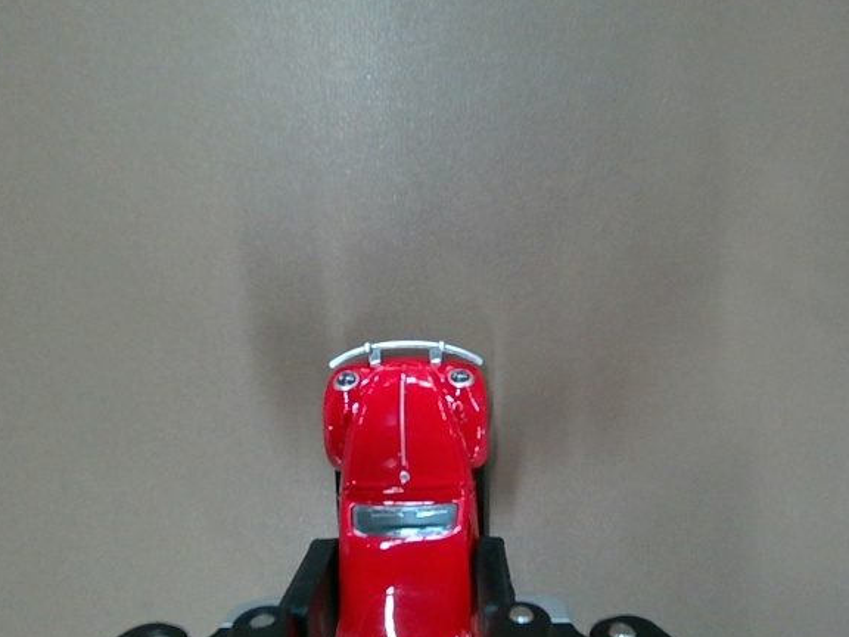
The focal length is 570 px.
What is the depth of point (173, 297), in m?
0.170
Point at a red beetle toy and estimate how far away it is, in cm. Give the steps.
Location: (407, 413)
Opposite edges: (339, 521), (479, 521)
Apparent size = 479 - 339 = 140 px
True size: about 3.6 cm
Depth = focal length * true size / apparent size = 570 * 3.6 / 140 = 14.7 cm
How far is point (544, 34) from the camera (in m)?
0.158
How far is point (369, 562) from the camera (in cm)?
13.8
